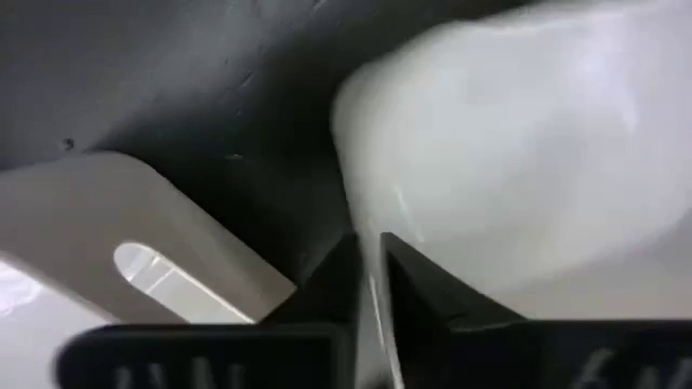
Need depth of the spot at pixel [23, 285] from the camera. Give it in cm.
6.8 cm.

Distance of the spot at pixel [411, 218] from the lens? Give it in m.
0.164 m.

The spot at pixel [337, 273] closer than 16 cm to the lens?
Yes.

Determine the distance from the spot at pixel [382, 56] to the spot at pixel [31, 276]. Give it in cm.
12.8 cm.

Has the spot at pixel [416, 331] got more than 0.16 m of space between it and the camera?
No.

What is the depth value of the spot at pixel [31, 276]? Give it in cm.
6.7 cm.

